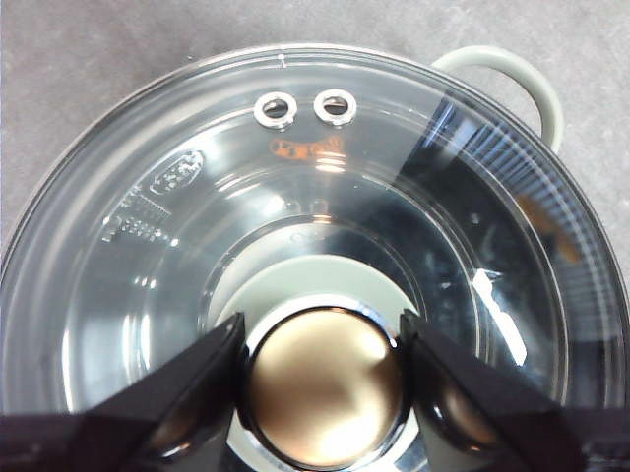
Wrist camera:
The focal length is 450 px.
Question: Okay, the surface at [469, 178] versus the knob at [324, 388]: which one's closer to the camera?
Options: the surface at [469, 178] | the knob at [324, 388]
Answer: the knob at [324, 388]

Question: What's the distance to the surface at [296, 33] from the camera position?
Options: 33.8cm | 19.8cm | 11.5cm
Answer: 33.8cm

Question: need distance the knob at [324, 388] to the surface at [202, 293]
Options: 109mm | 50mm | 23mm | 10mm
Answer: 109mm

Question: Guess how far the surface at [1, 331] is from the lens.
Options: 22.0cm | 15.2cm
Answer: 15.2cm

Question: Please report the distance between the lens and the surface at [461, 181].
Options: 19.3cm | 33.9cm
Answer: 19.3cm

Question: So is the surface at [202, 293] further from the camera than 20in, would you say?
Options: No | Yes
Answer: No

